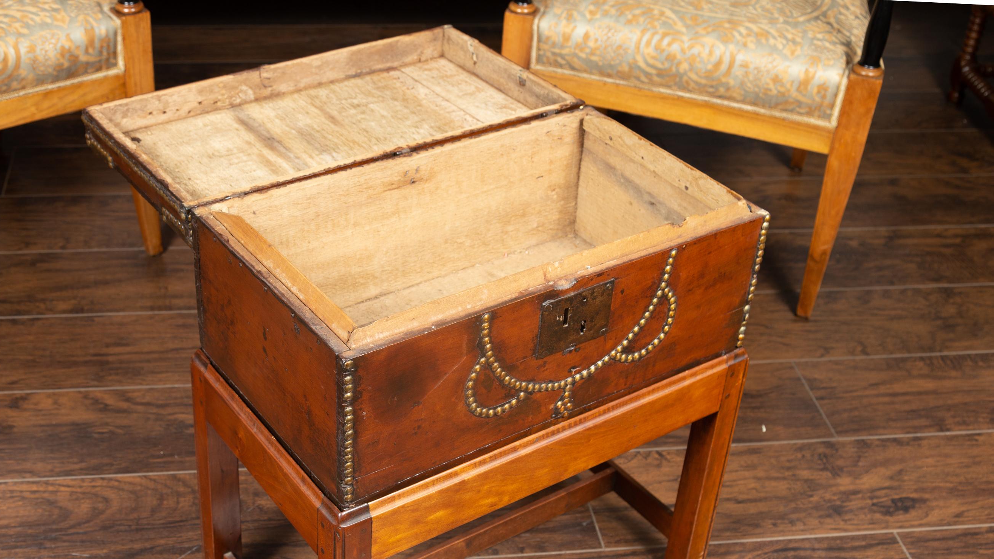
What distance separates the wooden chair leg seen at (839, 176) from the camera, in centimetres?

Roughly 231.4 centimetres.

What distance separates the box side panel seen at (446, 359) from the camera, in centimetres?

Roughly 161.2 centimetres.

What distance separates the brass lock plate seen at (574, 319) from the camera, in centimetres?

Roughly 166.8 centimetres.

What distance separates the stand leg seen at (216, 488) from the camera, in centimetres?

Roughly 190.2 centimetres.

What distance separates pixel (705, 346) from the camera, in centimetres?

Roughly 180.2 centimetres.

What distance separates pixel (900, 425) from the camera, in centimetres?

Roughly 228.2 centimetres.

